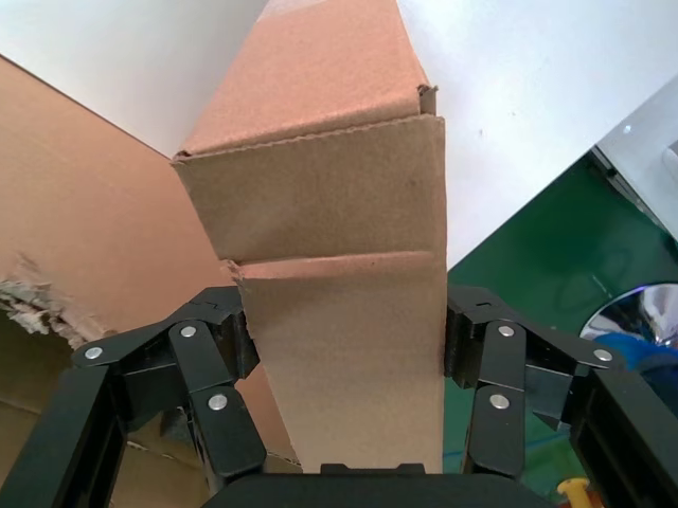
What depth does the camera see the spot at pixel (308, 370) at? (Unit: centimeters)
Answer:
14.4 cm
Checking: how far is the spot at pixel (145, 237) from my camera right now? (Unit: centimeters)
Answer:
28.3 cm
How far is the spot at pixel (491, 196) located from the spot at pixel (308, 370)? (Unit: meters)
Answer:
0.305 m
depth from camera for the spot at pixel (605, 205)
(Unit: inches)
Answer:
45.0 in
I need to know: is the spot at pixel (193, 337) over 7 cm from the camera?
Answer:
yes
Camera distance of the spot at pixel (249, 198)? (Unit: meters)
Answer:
0.111 m
